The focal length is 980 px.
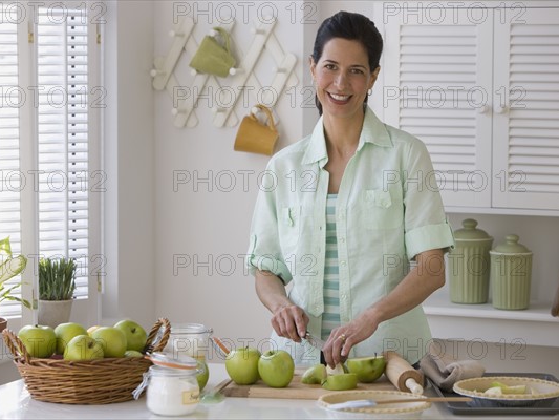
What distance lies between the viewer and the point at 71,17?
384 centimetres

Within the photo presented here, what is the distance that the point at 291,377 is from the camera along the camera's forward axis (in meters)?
2.19

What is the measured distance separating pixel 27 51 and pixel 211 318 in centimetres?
143

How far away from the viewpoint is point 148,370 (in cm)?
213

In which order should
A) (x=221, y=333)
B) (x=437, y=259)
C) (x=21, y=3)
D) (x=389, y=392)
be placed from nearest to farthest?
(x=389, y=392), (x=437, y=259), (x=21, y=3), (x=221, y=333)

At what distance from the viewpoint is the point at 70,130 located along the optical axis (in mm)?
3841

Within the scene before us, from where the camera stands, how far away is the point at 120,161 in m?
4.04

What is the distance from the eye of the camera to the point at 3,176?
3498 mm

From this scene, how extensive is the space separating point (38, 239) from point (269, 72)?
1179 millimetres

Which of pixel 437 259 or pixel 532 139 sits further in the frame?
pixel 532 139

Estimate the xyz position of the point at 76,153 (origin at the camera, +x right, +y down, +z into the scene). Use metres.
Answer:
(-0.81, -0.22, 3.90)

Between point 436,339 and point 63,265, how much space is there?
150 cm

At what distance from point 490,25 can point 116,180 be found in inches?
63.1

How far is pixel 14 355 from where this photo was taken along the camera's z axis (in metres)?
2.16

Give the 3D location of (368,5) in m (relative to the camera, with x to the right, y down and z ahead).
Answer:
(0.37, -0.85, 4.10)

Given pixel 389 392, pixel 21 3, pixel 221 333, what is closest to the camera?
pixel 389 392

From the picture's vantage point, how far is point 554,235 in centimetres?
396

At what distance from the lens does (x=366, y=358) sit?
224 cm

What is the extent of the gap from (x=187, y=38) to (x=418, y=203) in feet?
6.46

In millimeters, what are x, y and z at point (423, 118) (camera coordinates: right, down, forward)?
(557, -356, 3799)

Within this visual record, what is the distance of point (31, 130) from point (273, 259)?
132cm

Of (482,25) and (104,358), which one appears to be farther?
(482,25)

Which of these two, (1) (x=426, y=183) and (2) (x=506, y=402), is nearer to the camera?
(2) (x=506, y=402)
